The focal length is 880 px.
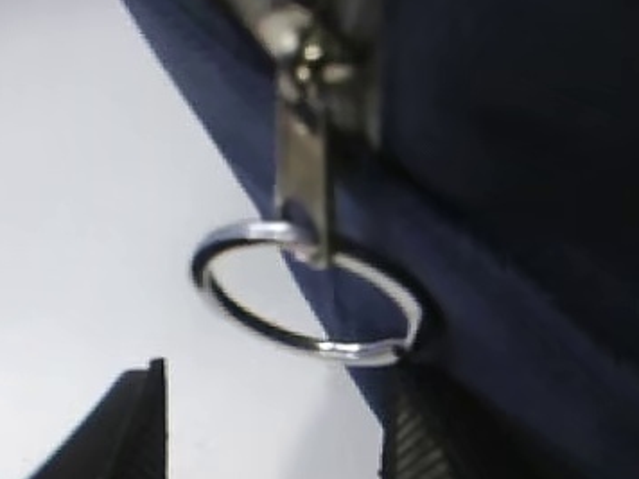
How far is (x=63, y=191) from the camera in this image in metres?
0.22

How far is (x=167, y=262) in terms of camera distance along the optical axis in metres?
0.20

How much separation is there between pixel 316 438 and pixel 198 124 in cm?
8.4

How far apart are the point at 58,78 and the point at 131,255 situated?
60 mm

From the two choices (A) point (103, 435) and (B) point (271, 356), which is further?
(B) point (271, 356)

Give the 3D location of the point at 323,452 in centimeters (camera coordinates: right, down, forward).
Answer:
(0.1, 4.4, 18.1)

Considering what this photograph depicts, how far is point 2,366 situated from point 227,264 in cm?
5.7

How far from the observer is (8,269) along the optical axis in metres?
0.21

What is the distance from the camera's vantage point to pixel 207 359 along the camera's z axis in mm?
193

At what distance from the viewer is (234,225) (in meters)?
0.20

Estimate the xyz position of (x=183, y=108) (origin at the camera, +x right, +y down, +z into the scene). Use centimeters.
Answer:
(-3.4, -3.3, 22.1)

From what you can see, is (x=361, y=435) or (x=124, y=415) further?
(x=361, y=435)

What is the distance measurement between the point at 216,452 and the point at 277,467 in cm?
1.4

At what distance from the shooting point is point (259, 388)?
0.19 meters

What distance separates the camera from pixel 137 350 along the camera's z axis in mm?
196

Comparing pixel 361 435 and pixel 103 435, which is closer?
pixel 103 435

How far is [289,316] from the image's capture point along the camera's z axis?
0.19 meters

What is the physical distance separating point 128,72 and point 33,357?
0.08 m

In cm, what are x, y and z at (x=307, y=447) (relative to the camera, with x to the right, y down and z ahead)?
(-0.2, 4.3, 18.3)

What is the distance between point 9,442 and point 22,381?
0.01 m

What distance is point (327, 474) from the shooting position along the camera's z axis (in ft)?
0.59
